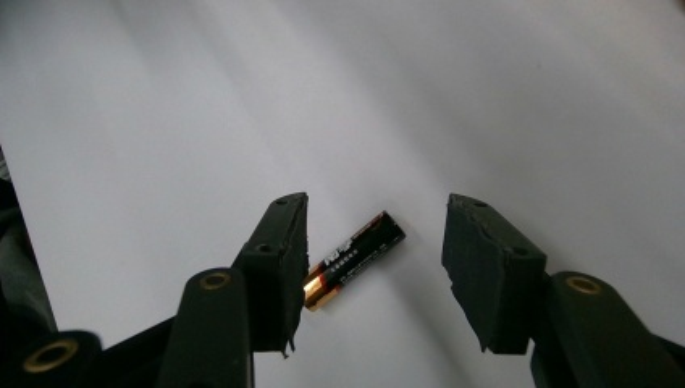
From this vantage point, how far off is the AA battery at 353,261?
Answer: The camera is 137 mm from the AA battery at 353,261.
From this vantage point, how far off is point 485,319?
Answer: The camera is 78 mm from point 485,319.
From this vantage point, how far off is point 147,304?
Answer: The camera is 166 mm from point 147,304.
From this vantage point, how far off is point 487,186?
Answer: The camera is 143 mm from point 487,186.
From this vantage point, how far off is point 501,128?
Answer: The camera is 147 mm from point 501,128.
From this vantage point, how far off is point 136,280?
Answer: The camera is 171 mm from point 136,280.
